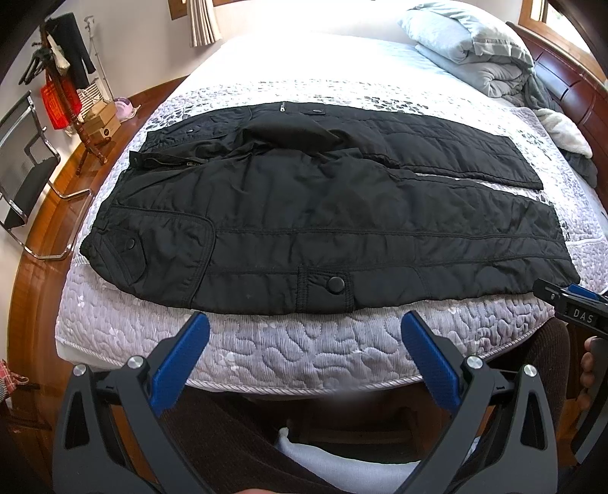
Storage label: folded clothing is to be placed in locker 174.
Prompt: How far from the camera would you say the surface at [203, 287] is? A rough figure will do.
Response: 26 centimeters.

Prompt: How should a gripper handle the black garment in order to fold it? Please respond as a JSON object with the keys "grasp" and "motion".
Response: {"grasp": "pinch the fabric gently at an edge", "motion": "lift slowly and fold one side over the other"}

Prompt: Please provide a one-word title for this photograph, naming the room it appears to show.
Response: Bedroom

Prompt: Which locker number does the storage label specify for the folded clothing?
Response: The label specifies locker 174.

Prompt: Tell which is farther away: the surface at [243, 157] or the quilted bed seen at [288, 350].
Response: The surface at [243, 157].

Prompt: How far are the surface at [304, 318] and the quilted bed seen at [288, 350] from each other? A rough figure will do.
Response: 4 centimeters.

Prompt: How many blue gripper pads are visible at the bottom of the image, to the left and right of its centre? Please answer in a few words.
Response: Two blue pads

